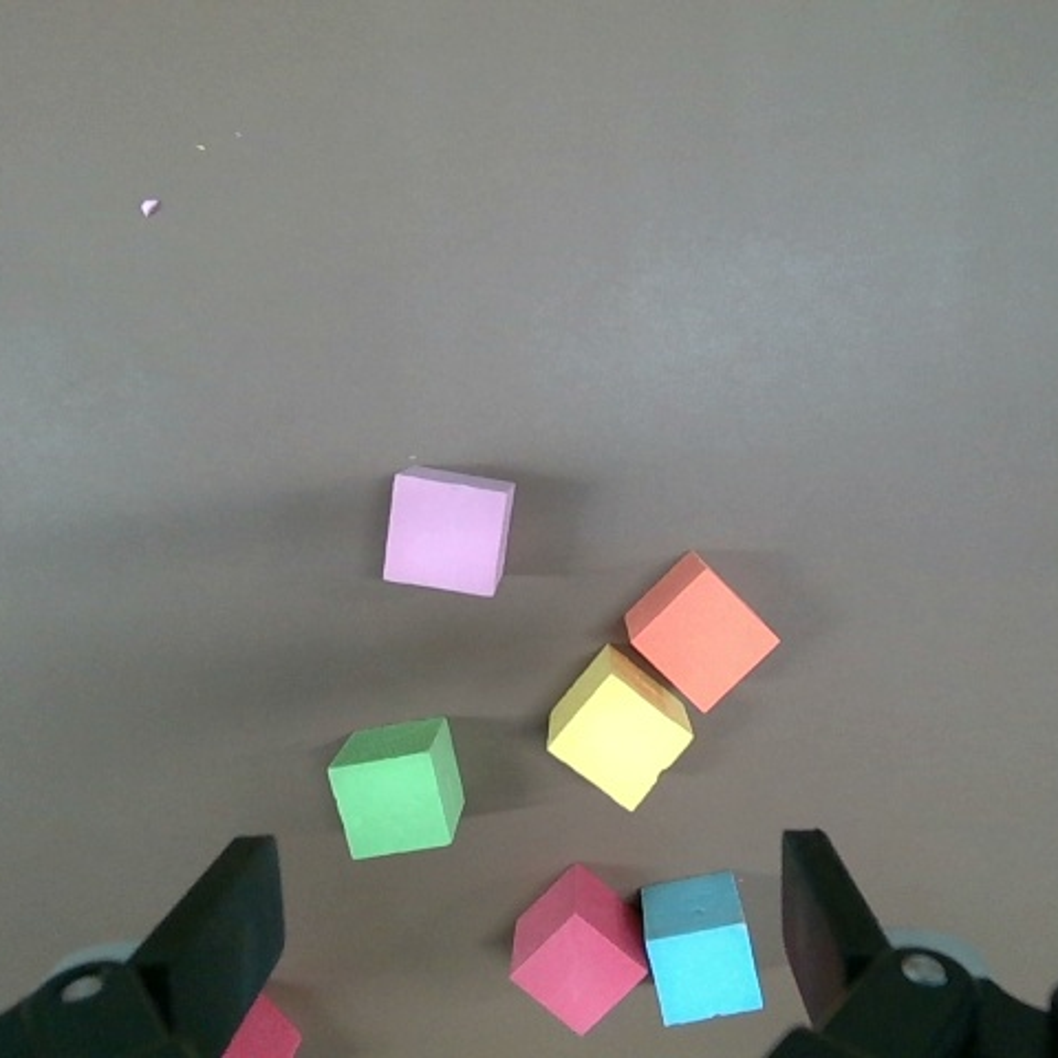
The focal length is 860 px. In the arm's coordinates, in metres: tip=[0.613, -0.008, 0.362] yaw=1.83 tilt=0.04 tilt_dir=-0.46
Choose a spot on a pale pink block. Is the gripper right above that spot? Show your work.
Pale pink block: pixel (448, 519)
Spot straight below the gripper: (580, 544)
Gap right in the picture ≈ -0.070 m
Gap up in the picture ≈ 0.024 m
Picture right, in the arm's axes = (cos(yaw), sin(yaw)) = (cos(1.83), sin(1.83)) = (-0.256, 0.967)
Picture up, in the arm's axes = (-sin(yaw), cos(yaw)) = (-0.967, -0.256)
Move = gap right × picture right + gap up × picture up = -0.070 × (-0.256, 0.967) + 0.024 × (-0.967, -0.256) = (-0.005, -0.074) m
Target = tip + move = (0.613, -0.008) + (-0.005, -0.074) = (0.608, -0.082) m
Length of the move = √((-0.005)² + (-0.074)²) = 0.074 m
Lined up (within 0.02 m)? 0.074 ≥ 0.02, so no
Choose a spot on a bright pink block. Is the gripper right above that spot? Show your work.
Bright pink block: pixel (576, 957)
Spot straight below the gripper: (580, 544)
Gap right in the picture ≈ -0.005 m
Gap up in the picture ≈ -0.240 m
Picture right, in the arm's axes = (cos(yaw), sin(yaw)) = (cos(1.83), sin(1.83)) = (-0.256, 0.967)
Picture up, in the arm's axes = (-sin(yaw), cos(yaw)) = (-0.967, -0.256)
Move = gap right × picture right + gap up × picture up = -0.005 × (-0.256, 0.967) + (-0.240) × (-0.967, -0.256) = (0.233, 0.057) m
Target = tip + move = (0.613, -0.008) + (0.233, 0.057) = (0.846, 0.049) m
Length of the move = √(0.233² + 0.057²) = 0.240 m
Lined up (within 0.02 m)? 0.240 ≥ 0.02, so no
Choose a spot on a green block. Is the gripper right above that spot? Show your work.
Green block: pixel (395, 781)
Spot straight below the gripper: (580, 544)
Gap right in the picture ≈ -0.106 m
Gap up in the picture ≈ -0.126 m
Picture right, in the arm's axes = (cos(yaw), sin(yaw)) = (cos(1.83), sin(1.83)) = (-0.256, 0.967)
Picture up, in the arm's axes = (-sin(yaw), cos(yaw)) = (-0.967, -0.256)
Move = gap right × picture right + gap up × picture up = -0.106 × (-0.256, 0.967) + (-0.126) × (-0.967, -0.256) = (0.149, -0.070) m
Target = tip + move = (0.613, -0.008) + (0.149, -0.070) = (0.762, -0.078) m
Length of the move = √(0.149² + (-0.070)²) = 0.165 m
Lined up (within 0.02 m)? 0.165 ≥ 0.02, so no
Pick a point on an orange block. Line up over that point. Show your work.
Orange block: pixel (688, 627)
Spot straight below the gripper: (580, 544)
Gap right in the picture ≈ 0.060 m
Gap up in the picture ≈ -0.038 m
Picture right, in the arm's axes = (cos(yaw), sin(yaw)) = (cos(1.83), sin(1.83)) = (-0.256, 0.967)
Picture up, in the arm's axes = (-sin(yaw), cos(yaw)) = (-0.967, -0.256)
Move = gap right × picture right + gap up × picture up = 0.060 × (-0.256, 0.967) + (-0.038) × (-0.967, -0.256) = (0.021, 0.068) m
Target = tip + move = (0.613, -0.008) + (0.021, 0.068) = (0.634, 0.060) m
Length of the move = √(0.021² + 0.068²) = 0.071 m
Lined up already (within 0.02 m)? 0.071 ≥ 0.02, so no
